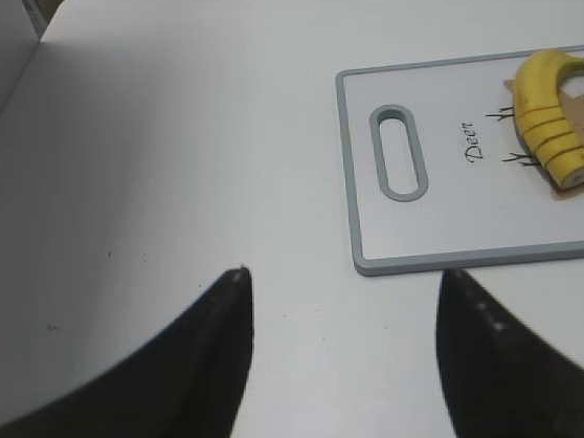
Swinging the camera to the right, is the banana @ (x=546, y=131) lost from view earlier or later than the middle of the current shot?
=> Later
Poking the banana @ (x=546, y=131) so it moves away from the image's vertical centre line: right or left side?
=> Left
